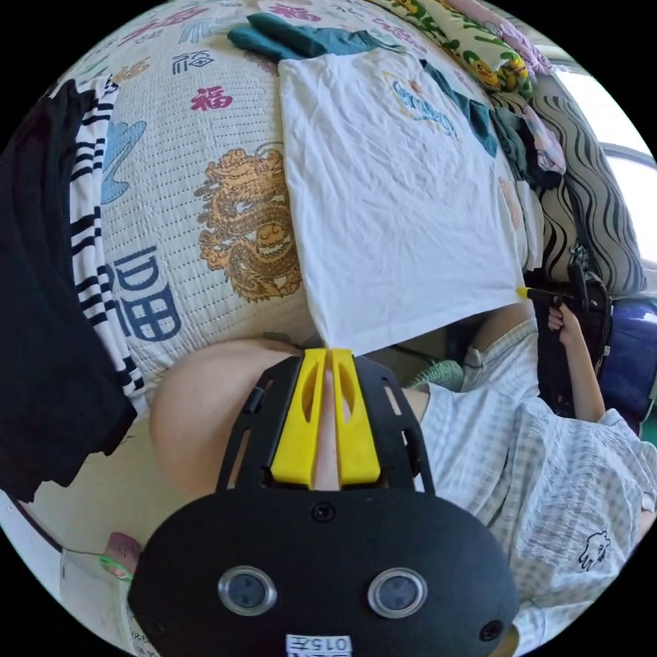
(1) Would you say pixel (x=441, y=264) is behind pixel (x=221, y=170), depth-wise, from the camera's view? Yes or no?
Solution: Yes
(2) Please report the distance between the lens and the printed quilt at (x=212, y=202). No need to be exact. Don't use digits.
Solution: Eight inches
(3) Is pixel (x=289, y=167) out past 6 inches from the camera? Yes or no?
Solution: Yes
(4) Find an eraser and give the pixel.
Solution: Not in the image
